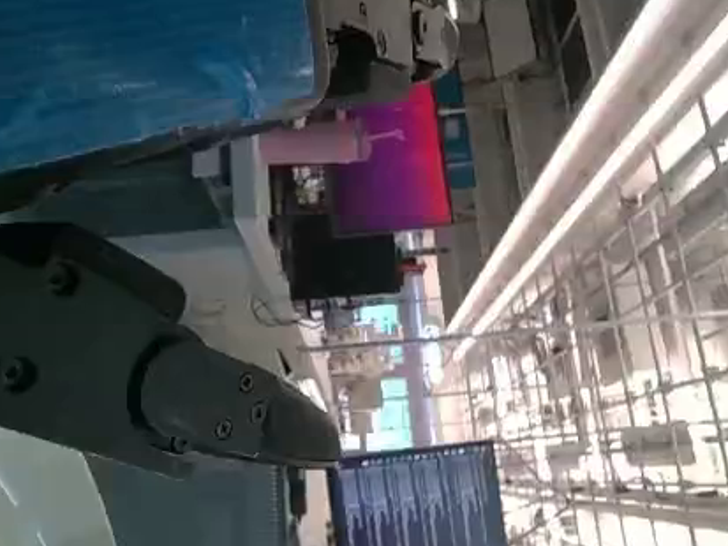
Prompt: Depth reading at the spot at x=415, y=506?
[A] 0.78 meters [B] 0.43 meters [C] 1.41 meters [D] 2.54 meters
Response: [C] 1.41 meters

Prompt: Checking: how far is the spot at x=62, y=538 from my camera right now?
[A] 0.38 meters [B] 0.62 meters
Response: [A] 0.38 meters

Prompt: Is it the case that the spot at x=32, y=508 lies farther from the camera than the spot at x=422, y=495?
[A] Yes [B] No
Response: [B] No

